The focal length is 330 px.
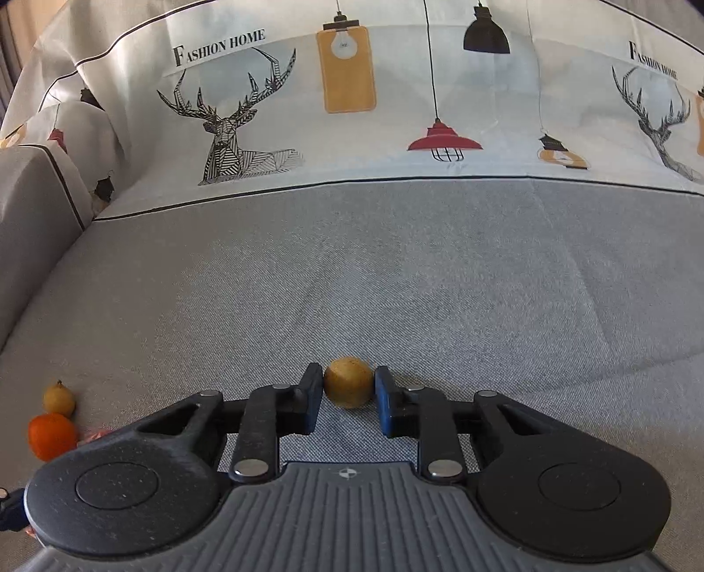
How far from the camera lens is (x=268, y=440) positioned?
2.73 inches

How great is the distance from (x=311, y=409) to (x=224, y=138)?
14.11 inches

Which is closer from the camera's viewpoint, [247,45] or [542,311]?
[542,311]

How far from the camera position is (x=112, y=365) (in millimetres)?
188

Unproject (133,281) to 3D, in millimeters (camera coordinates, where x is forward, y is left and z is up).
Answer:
(241, 187, 13)

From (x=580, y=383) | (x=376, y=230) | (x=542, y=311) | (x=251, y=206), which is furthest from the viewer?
(x=251, y=206)

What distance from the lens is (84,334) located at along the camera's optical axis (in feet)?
0.68

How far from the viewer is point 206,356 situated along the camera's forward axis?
0.19m

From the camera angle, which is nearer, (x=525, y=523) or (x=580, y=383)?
(x=525, y=523)

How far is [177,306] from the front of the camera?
0.22 metres

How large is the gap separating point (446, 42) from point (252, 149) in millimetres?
257

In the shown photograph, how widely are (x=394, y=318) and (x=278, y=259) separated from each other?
9.8 cm

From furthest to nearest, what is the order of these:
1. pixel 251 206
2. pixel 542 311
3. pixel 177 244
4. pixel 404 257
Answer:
pixel 251 206 > pixel 177 244 > pixel 404 257 > pixel 542 311

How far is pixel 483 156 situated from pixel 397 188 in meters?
0.11

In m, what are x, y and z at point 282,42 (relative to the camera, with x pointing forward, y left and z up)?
(0.295, 0.077, 0.295)

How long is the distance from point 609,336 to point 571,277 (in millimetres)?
50

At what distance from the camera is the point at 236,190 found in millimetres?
309

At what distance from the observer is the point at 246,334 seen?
0.20m

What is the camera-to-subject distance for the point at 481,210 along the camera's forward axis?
0.24 metres

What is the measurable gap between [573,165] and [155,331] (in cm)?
41.4

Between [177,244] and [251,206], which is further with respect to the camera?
[251,206]

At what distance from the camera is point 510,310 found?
18.2 centimetres

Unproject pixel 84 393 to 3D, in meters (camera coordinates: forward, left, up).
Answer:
(0.173, 0.191, -0.070)
